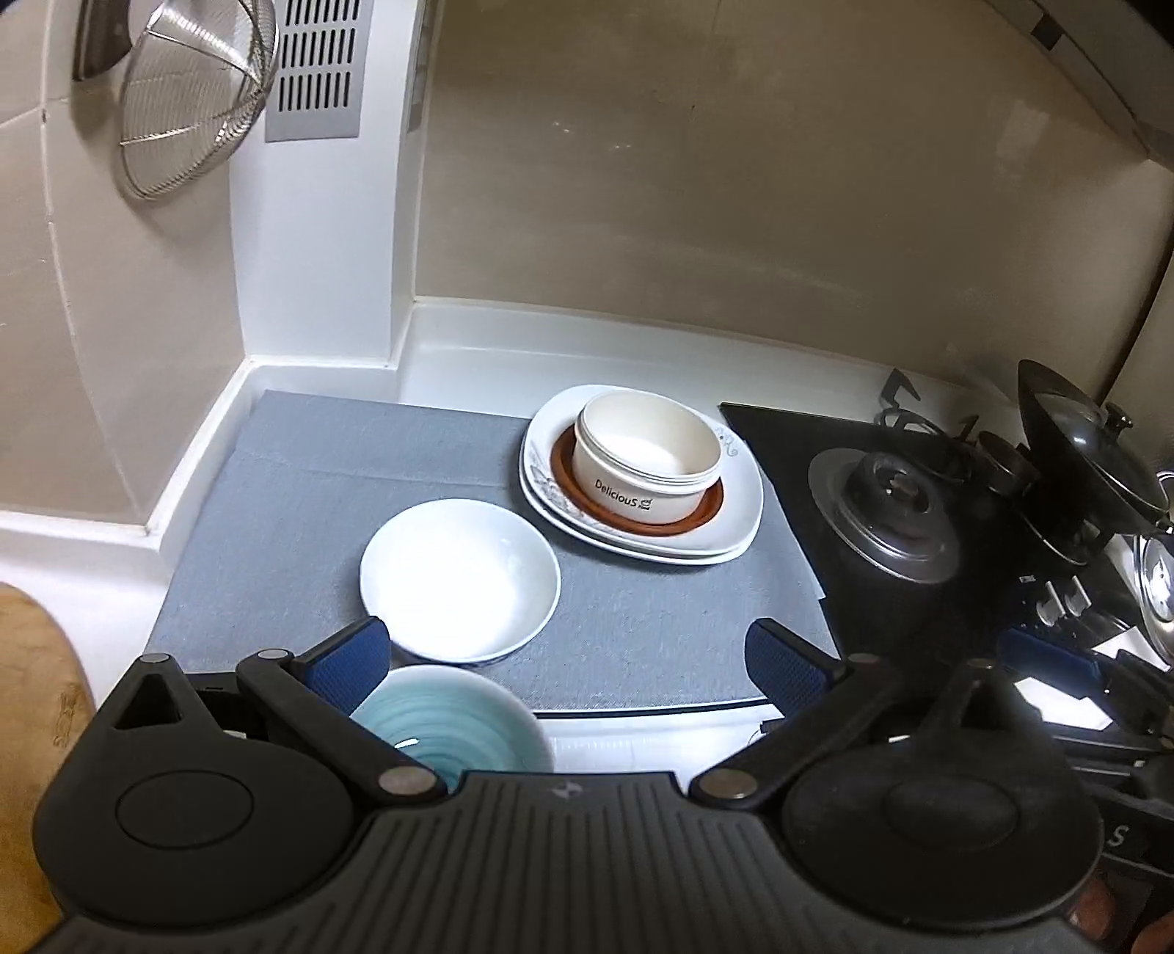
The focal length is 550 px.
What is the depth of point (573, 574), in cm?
39.2
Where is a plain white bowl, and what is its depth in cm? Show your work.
Position in the image: (462, 581)
Opposite edges: (359, 581), (560, 581)
Apparent size = 560 - 359 = 201 px
True size ~ 11.6 cm
Depth = focal length * true size / apparent size = 550 * 11.6 / 201 = 31.7 cm
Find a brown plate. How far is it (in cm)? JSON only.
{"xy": [560, 455], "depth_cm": 44.6}
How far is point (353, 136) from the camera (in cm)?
32.1
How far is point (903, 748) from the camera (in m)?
0.060
